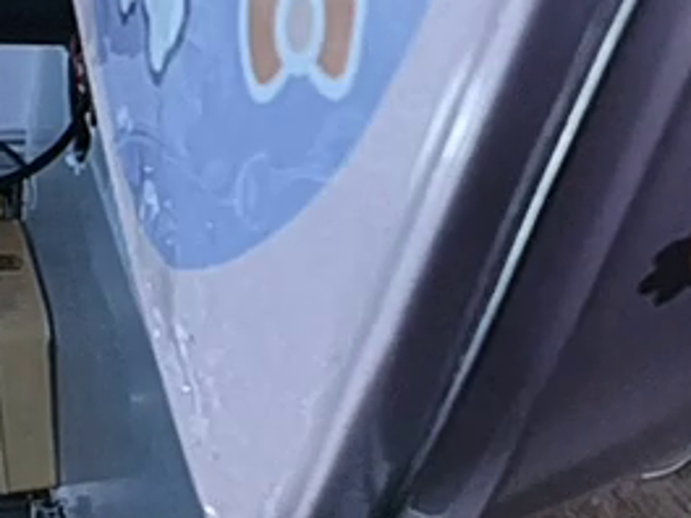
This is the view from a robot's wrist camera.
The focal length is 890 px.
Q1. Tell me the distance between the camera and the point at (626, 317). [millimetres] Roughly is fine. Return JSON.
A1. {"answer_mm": 78}

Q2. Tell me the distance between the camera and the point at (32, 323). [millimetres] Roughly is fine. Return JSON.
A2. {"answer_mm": 649}

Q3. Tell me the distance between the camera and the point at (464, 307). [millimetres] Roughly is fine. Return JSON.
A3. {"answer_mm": 70}

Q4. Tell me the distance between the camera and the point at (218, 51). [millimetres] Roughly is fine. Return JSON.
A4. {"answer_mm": 96}

